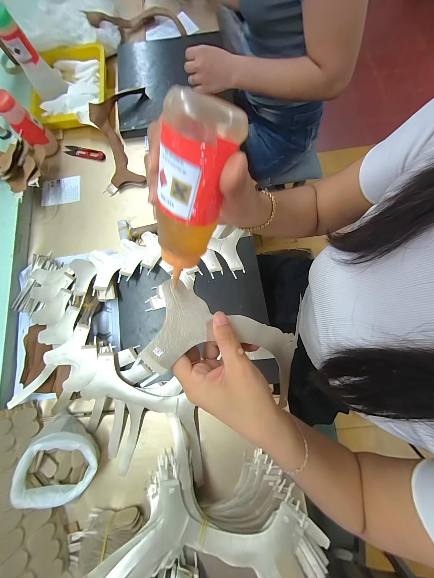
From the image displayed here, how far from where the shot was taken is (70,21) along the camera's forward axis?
1.860ft

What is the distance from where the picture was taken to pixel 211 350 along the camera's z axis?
22.7cm

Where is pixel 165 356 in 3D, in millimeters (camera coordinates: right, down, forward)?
(-45, 59, 184)

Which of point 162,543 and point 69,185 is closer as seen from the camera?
point 162,543

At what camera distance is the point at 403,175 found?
0.647ft

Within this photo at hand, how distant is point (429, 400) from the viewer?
0.517ft

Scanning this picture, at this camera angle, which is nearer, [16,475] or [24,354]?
[16,475]

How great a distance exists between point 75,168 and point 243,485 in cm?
79.5

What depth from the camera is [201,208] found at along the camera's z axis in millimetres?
136

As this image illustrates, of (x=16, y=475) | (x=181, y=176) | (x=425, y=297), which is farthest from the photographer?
(x=16, y=475)

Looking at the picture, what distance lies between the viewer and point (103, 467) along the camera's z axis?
0.39m

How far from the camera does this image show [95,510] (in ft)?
1.22

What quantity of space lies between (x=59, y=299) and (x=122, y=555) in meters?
0.42

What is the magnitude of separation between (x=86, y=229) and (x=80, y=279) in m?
0.16

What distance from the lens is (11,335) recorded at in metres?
0.45

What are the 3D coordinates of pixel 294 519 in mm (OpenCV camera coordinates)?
(117, 348, 315)

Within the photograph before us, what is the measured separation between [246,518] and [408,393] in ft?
1.12

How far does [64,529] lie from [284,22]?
3.411 ft

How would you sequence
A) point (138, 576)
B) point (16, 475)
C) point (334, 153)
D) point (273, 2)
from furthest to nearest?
point (334, 153) → point (273, 2) → point (16, 475) → point (138, 576)

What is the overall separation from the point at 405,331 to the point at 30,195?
0.75 meters

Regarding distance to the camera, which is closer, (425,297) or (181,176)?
(181,176)

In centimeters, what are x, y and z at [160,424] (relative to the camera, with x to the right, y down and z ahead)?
(-11.0, 26.2, 40.5)

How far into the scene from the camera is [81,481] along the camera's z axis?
0.36 m
